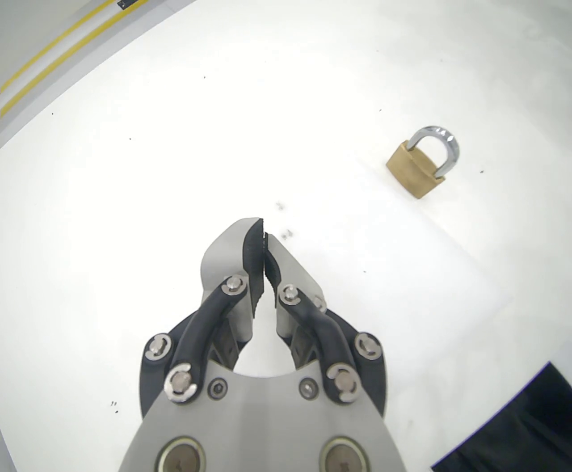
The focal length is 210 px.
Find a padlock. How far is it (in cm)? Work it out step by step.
Position in the image: (410, 166)
Edge pixels: (399, 182), (453, 135)
Size in pixels = sqrt((453 - 399)**2 + (182 - 135)**2) = 72 px
Real size ~ 5.6 cm
Depth = focal length * real size / size in pixels = 210 * 5.6 / 72 = 16.3 cm
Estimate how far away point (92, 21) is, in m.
1.221
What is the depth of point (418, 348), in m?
0.166
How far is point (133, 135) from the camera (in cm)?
24.7
